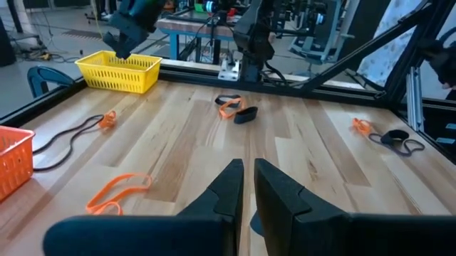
- How much does the wrist need to advance for the fingertips to be even with the orange basket at (16, 156)? No need to be exact. Use a full sentence.
- In the pointing direction, the distance still to close between the jaws and the orange basket at (16, 156) is 12 cm.
- Could you tell me how far to the left or right the orange basket at (16, 156) is from the fingers? No need to be exact. Use a full sentence.
- Relative to the jaws, the side-to-side position of the orange basket at (16, 156) is 24 cm to the left.
